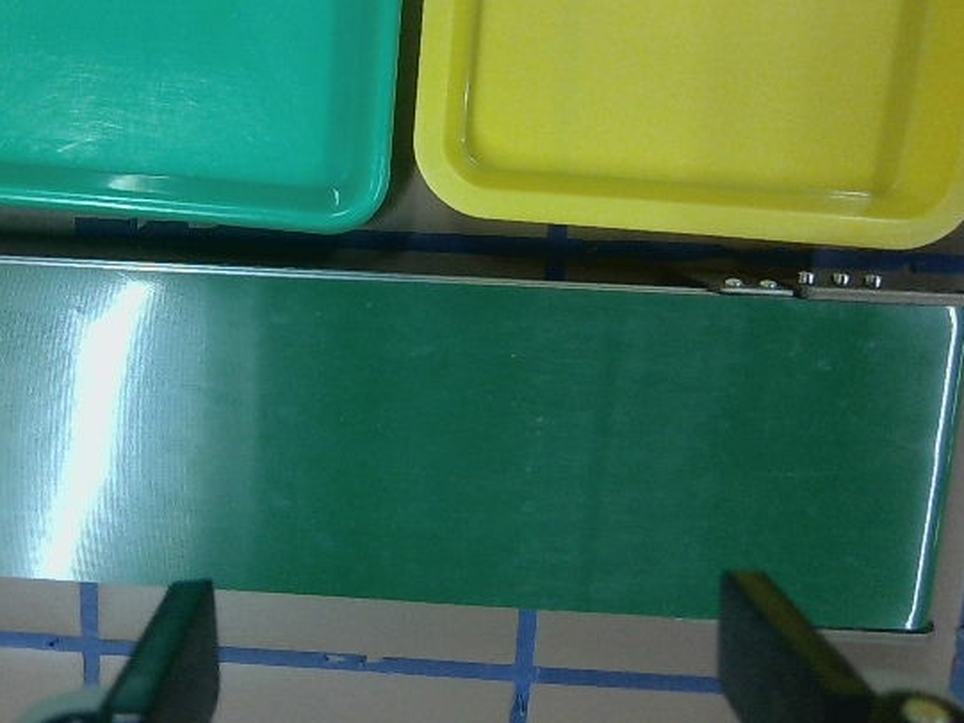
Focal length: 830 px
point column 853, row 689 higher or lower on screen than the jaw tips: lower
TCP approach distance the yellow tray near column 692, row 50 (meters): 0.259
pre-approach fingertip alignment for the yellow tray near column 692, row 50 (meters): right by 0.128, up by 0.149
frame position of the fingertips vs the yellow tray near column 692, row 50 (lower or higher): lower
